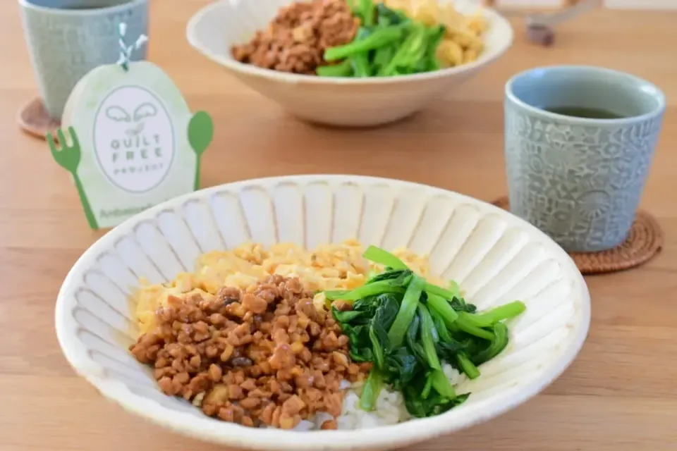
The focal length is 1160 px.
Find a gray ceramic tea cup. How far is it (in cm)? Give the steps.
Location: (580, 152)
Endpoints: (577, 251), (582, 66)
Apparent span = √((582 - 577)² + (251 - 66)²) = 185 px
Physical span ≈ 9.1 cm
Distance from the camera = focal length × physical span / apparent span = 1160 × 9.1 / 185 = 57.1 cm
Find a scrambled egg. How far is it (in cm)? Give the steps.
Location: (264, 265)
Endpoints: (133, 294), (423, 256)
Apparent span = √((423 - 133)² + (294 - 256)²) = 292 px
Physical span ≈ 13.3 cm
Distance from the camera = focal length × physical span / apparent span = 1160 × 13.3 / 292 = 52.8 cm
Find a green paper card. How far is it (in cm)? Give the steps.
Location: (130, 141)
Endpoints: (110, 226), (148, 63)
Apparent span = √((148 - 110)² + (226 - 63)²) = 167 px
Physical span ≈ 8.7 cm
Distance from the camera = focal length × physical span / apparent span = 1160 × 8.7 / 167 = 60.4 cm
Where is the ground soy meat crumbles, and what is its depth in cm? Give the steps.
Location: (252, 354)
Endpoints: (132, 345), (367, 371)
Apparent span = √((367 - 132)² + (371 - 345)²) = 236 px
Physical span ≈ 9.7 cm
Distance from the camera = focal length × physical span / apparent span = 1160 × 9.7 / 236 = 47.7 cm
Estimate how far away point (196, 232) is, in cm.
55.0
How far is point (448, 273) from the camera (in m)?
0.547
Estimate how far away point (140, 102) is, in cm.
60.1
